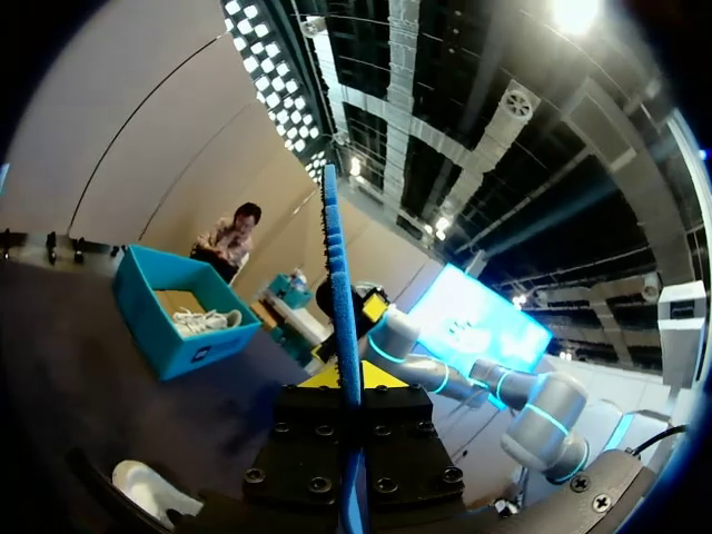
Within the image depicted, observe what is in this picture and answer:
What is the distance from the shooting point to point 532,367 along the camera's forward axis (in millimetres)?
1137

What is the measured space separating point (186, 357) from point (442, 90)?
15.944 feet

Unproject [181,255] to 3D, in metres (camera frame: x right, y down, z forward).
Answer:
(-1.821, -0.185, 2.013)

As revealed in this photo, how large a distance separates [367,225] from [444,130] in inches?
113.71

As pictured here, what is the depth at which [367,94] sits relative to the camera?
3995mm

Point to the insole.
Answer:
(339, 323)

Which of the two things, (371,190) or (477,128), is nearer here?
(477,128)

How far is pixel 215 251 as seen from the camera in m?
1.571

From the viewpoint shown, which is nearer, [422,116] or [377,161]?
[422,116]

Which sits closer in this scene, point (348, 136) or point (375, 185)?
point (348, 136)

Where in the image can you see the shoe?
[146,490]

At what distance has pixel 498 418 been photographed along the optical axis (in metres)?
1.701

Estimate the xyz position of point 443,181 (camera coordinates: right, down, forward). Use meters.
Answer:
(2.156, -2.181, 5.066)

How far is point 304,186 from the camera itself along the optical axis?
9.149 ft

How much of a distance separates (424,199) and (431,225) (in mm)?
839

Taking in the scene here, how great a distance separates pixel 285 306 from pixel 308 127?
20.015 ft

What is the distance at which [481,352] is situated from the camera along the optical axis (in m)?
1.406

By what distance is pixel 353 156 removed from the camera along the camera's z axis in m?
6.618

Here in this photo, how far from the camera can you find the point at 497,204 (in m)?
4.315
